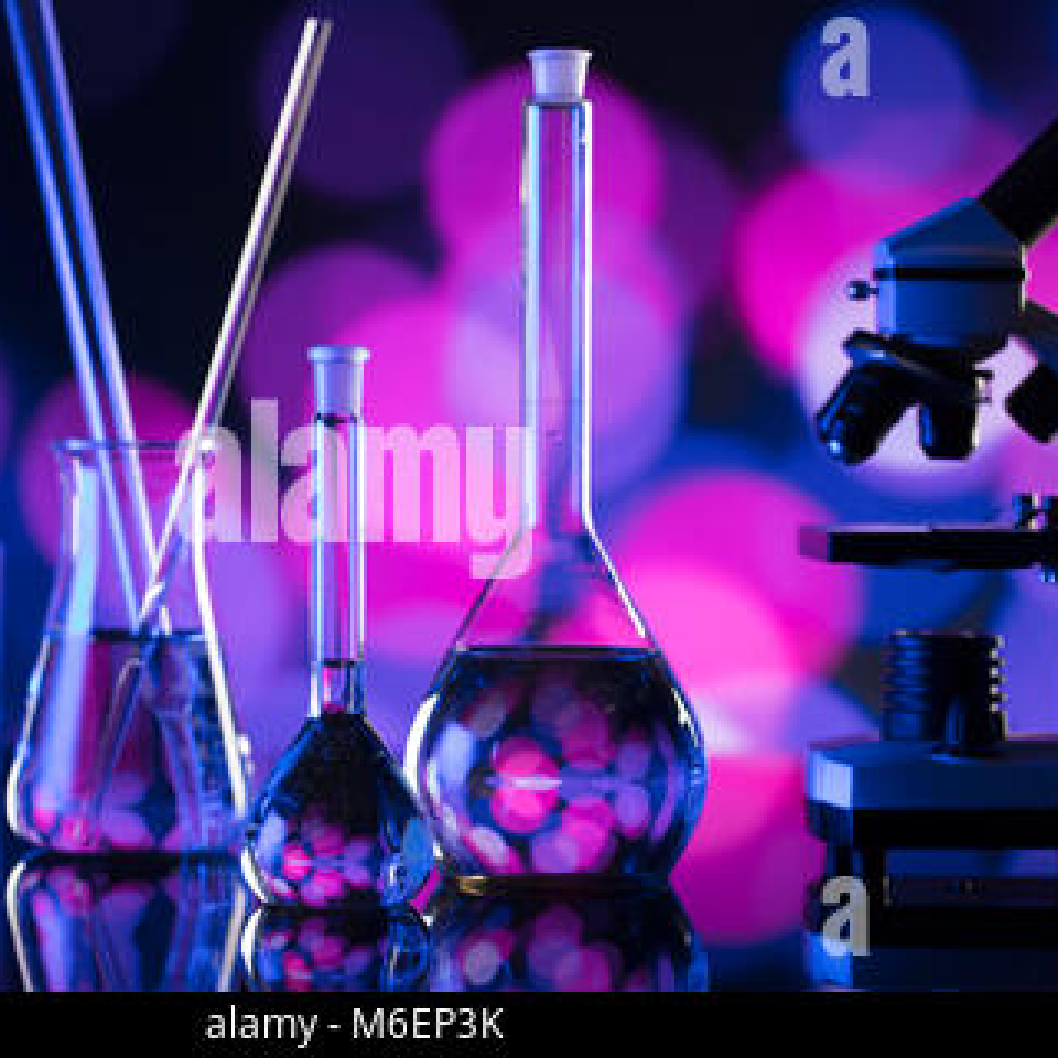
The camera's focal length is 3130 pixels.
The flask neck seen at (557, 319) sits 81.6cm from the camera.
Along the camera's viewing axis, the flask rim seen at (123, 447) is 84.2cm out.
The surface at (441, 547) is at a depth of 100.7cm.
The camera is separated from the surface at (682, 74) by 100.3cm.
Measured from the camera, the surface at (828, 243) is 100.8cm away.
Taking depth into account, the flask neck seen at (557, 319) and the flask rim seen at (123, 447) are 12.2cm apart.
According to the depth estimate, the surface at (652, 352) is 100.8cm from the camera.
